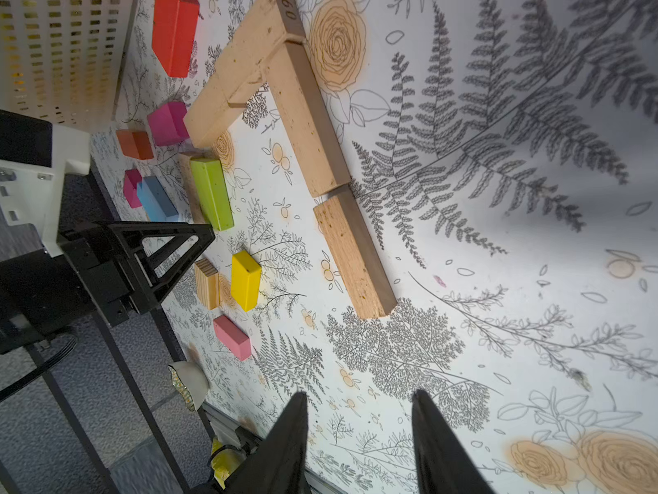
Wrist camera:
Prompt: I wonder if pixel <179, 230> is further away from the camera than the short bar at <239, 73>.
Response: Yes

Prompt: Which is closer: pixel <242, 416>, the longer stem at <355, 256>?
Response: The longer stem at <355, 256>

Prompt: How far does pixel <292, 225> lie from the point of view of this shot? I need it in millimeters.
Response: Approximately 225 millimeters

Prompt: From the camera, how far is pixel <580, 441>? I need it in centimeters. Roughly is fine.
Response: Approximately 12 centimeters

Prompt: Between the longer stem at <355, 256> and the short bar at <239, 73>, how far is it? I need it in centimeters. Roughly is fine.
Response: Approximately 13 centimeters

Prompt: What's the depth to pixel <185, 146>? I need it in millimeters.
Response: Approximately 304 millimeters

